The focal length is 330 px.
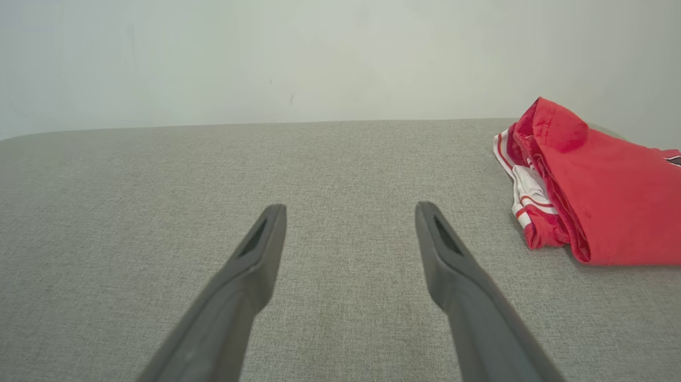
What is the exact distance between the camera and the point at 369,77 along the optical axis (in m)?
0.594

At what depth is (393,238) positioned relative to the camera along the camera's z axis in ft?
0.829

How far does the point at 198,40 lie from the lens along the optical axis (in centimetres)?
58.9

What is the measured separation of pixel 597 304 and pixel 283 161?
1.012ft

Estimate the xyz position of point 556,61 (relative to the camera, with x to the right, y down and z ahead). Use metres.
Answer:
(0.381, -0.230, 0.546)

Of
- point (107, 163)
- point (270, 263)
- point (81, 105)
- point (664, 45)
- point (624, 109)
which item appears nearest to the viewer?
point (270, 263)

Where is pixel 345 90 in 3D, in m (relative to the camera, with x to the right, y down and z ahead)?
(0.009, -0.189, 0.611)

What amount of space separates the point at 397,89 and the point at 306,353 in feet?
1.689

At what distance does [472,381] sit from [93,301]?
27.0 cm

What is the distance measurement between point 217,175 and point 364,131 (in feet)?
0.643

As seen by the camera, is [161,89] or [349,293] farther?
[161,89]

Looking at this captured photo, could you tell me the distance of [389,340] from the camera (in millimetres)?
192

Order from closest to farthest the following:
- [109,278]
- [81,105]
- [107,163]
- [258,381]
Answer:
[258,381] → [109,278] → [107,163] → [81,105]

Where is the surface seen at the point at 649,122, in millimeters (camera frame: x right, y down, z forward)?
(602, -136, 578)

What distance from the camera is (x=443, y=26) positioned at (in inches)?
21.28

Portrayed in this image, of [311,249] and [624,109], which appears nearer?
[311,249]

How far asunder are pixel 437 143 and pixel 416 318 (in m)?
0.246

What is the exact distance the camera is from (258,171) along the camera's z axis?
0.352 meters

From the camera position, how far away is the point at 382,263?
0.235 metres

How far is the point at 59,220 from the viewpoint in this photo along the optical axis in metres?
0.309

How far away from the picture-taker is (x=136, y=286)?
24.0 cm

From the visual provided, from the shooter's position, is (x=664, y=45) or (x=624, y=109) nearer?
(x=664, y=45)

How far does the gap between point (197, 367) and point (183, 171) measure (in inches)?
13.59
